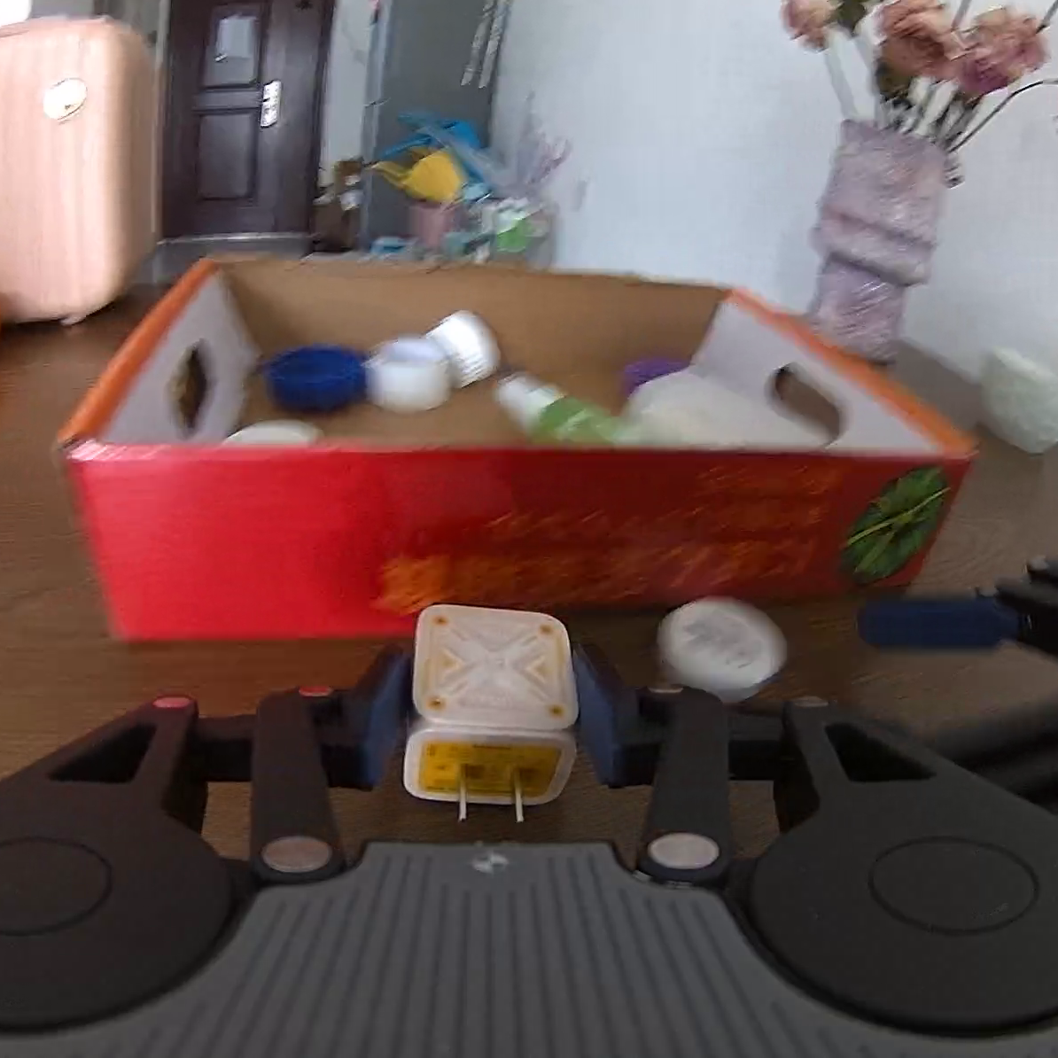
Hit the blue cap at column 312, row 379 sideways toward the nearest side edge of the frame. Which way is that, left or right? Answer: left
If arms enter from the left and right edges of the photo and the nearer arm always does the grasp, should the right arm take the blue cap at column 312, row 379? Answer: no
